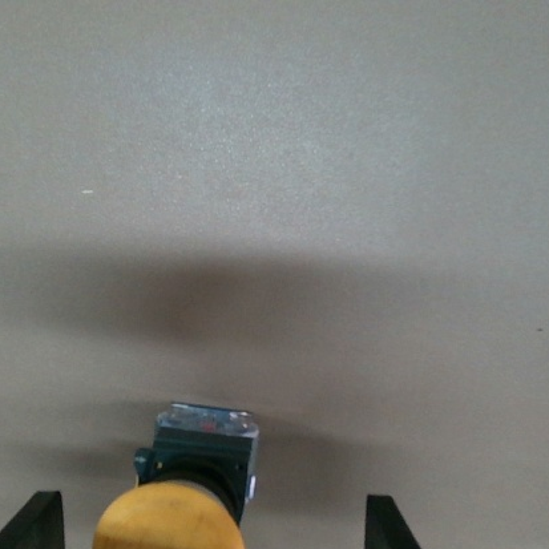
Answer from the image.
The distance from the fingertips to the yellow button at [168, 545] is 4.3 cm.
